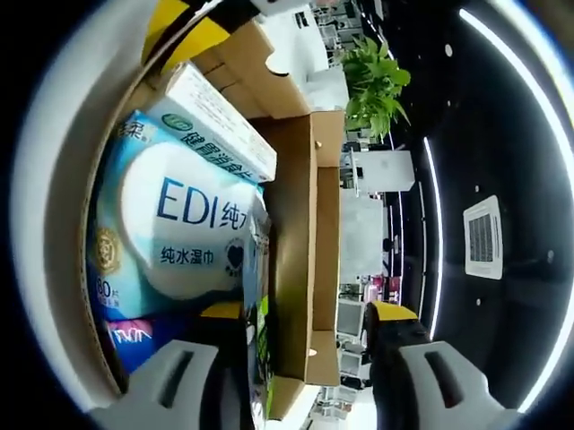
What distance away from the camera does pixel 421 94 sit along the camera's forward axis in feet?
9.893

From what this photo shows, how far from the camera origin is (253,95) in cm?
15.3

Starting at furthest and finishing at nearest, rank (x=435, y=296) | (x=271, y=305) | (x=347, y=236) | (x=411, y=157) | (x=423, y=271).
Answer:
(x=411, y=157)
(x=423, y=271)
(x=435, y=296)
(x=347, y=236)
(x=271, y=305)

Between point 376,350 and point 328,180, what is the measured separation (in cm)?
30.0

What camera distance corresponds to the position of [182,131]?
0.085 m

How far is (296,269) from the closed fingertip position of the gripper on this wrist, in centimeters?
4.2

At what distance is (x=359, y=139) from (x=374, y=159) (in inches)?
32.32

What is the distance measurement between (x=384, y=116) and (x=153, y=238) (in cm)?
66.3

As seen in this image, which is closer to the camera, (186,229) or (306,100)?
(186,229)

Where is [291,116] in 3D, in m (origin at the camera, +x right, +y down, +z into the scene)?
(-0.010, -0.115, 0.191)

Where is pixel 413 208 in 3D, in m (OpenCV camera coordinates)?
(3.194, -0.302, 4.672)

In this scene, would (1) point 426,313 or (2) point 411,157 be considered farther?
(2) point 411,157

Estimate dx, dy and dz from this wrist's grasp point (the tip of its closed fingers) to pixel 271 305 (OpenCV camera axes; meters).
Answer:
(-0.039, 0.026, 0.035)

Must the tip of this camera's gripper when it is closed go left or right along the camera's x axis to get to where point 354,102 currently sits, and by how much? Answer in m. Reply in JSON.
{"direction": "right", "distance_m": 0.155}

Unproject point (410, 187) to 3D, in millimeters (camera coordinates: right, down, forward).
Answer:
(3218, -922, 4857)

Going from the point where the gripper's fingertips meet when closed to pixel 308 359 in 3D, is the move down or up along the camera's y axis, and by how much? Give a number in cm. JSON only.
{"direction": "down", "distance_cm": 12.9}

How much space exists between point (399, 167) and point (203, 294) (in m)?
6.006

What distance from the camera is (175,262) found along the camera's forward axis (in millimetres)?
73

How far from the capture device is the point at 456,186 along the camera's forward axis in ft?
8.025

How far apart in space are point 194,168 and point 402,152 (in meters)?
6.171

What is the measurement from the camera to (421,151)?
3968 millimetres

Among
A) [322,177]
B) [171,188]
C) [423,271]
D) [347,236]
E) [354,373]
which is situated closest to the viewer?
[171,188]

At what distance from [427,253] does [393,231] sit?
4.609 ft

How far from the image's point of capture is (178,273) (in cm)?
7.5

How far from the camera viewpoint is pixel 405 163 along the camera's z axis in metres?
4.940

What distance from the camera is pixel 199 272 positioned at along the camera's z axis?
0.286ft

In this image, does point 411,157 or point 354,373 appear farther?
point 411,157
